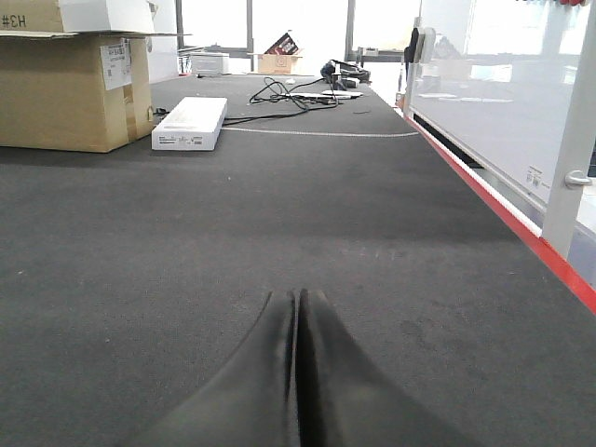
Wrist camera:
The estimated depth of the spot at <546, 345> from the camera is 16.1 in.
Comparing how far the spot at <151, 127> and the spot at <251, 199> are from the camera, the nearer is the spot at <251, 199>.
The distance between the lens and the spot at <27, 138> is 39.6 in.
Measured in 3D, the distance from the spot at <151, 127> to the spot at <23, 146> is 11.7 in.
